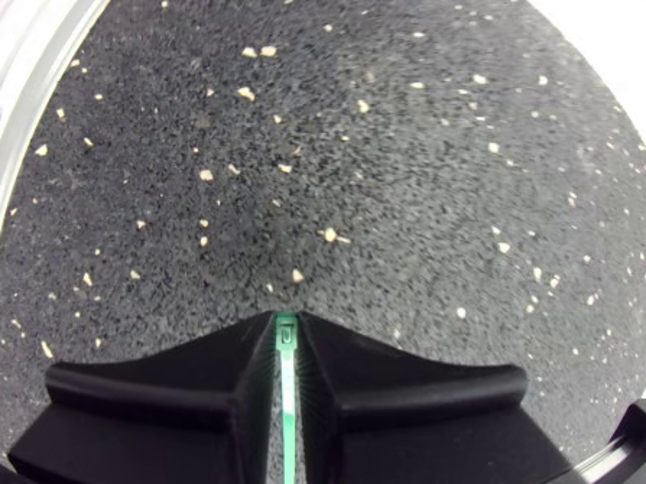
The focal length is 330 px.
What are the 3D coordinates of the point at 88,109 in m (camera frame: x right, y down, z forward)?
(-0.109, -0.063, 0.117)

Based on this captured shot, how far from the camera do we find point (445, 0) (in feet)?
0.444

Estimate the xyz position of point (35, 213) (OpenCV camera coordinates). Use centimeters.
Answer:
(-14.2, -1.3, 11.7)

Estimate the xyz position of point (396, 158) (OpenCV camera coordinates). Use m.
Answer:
(0.033, -0.036, 0.139)

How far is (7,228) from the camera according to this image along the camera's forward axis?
11.4cm

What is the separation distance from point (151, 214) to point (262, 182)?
5.0 cm

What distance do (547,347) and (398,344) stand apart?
0.358ft

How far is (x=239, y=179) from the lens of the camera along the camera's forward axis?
0.131m

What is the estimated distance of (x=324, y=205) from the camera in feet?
0.448

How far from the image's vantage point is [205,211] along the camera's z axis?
5.12 inches

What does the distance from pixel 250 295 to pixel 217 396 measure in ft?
0.331

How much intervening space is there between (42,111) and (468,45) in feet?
0.739

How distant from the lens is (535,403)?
169mm

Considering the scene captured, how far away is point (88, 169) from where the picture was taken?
0.394 feet

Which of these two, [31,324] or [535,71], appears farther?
[535,71]

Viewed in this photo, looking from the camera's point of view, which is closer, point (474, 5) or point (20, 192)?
point (20, 192)

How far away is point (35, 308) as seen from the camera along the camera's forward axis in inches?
4.74

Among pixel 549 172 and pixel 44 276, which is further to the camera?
pixel 549 172

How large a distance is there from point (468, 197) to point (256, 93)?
10.8 cm

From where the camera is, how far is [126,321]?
12.9cm

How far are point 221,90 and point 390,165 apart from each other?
0.264ft
